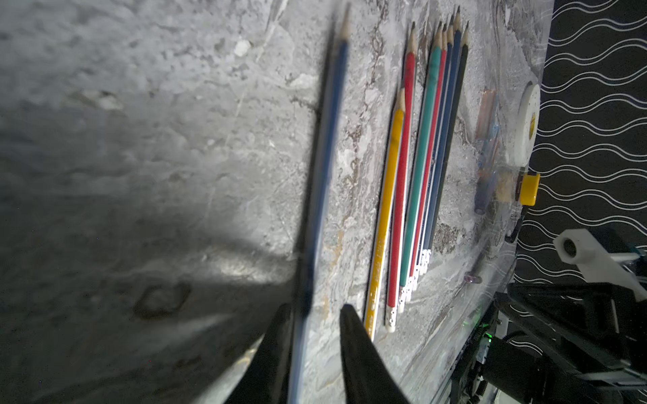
Homework: in the wrist camera image, how far above or below the gripper axis is the yellow pencil seen at (398, 115) (cm)? No need to be exact.
7 up
In image terms, is the teal pencil seen at (434, 58) left of the end effector? Return a boolean.
False
Still short of the blue pencil seen at (333, 97) after the jaws advance 2 centimetres straight ahead? Return a boolean.
True
Gripper-to-red pencil seen at (412, 46) alignment offset, please. I need it in cm. No need to be exact.
5 right, then 10 up
Teleop question: on the wrist feed, do I drive up or down to aim at the blue pencil seen at (333, 97)?
up
